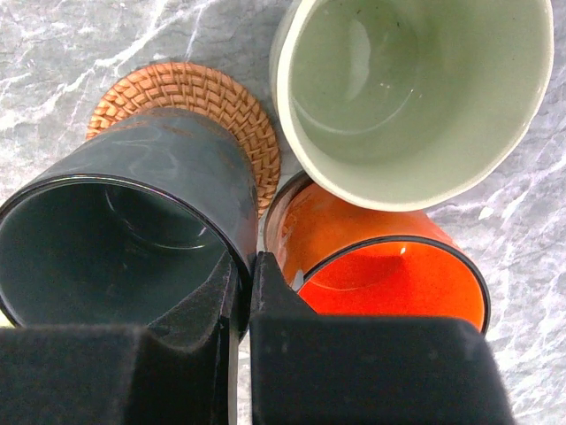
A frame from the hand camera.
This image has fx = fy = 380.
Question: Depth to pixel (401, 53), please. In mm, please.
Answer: I'd estimate 199 mm.

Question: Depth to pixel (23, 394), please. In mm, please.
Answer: I'd estimate 30 mm.

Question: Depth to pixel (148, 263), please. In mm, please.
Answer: I'd estimate 188 mm.

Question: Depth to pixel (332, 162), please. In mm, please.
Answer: I'd estimate 152 mm.

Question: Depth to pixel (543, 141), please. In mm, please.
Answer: I'd estimate 232 mm.

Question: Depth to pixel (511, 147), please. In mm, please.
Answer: I'd estimate 132 mm.

